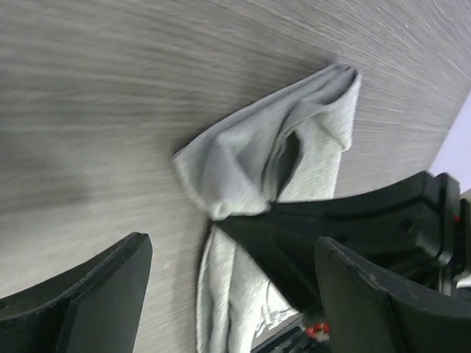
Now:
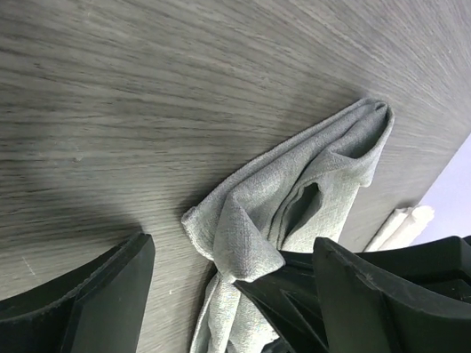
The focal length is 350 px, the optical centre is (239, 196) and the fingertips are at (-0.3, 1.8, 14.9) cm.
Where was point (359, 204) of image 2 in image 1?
[350, 180]
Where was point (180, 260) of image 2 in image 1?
[171, 232]
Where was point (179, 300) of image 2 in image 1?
[178, 274]
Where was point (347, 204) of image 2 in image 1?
[332, 167]
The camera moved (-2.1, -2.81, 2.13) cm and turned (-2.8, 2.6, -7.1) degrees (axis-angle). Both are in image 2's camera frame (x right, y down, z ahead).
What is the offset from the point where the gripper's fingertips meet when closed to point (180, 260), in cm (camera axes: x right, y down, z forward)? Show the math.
Match in image 1: (171, 232)
Lens distortion: small
Corrected for the turn = (171, 232) rotated by (2.8, -2.6, 7.1) degrees = (152, 205)
Disparity in y = 205 - 260 = -55 px
Pixels from centre = 205 - 196 = 9 px
Depth = (focal length · move down - pixels from centre · move ahead) / disparity = (350 · (-2.81) - 9 · 2.13) / (-55) = (-983.5 - 19.17) / (-55) = -1002.67 / (-55) = 18.2 cm
Right of the camera = (x - centre x) · depth / focal length = (180 - 239) · 18.2 / 350 = -3.1 cm
Down from the camera = (y - centre y) · depth / focal length = (260 - 196) · 18.2 / 350 = 3.3 cm
From the fingertips = (right, down, depth) - fingertips = (-3.1, 3.3, 18.2) - (-0.3, 1.8, 14.9) = (-2.8, 1.5, 3.3) cm
Between the fingers? no
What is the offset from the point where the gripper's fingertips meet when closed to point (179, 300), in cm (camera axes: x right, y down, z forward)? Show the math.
Match in image 1: (178, 274)
Lens distortion: small
Corrected for the turn = (178, 274) rotated by (2.8, -2.6, 7.1) degrees = (154, 248)
Disparity in y = 248 - 300 = -52 px
Pixels from centre = 248 - 196 = 52 px
Depth = (focal length · move down - pixels from centre · move ahead) / disparity = (350 · (-2.81) - 52 · 2.13) / (-52) = (-983.5 - 110.76) / (-52) = -1094.26 / (-52) = 21.0 cm
Right of the camera = (x - centre x) · depth / focal length = (179 - 239) · 21.0 / 350 = -3.6 cm
Down from the camera = (y - centre y) · depth / focal length = (300 - 196) · 21.0 / 350 = 6.2 cm
From the fingertips = (right, down, depth) - fingertips = (-3.6, 6.2, 21.0) - (-0.3, 1.8, 14.9) = (-3.3, 4.4, 6.1) cm
Between the fingers? no
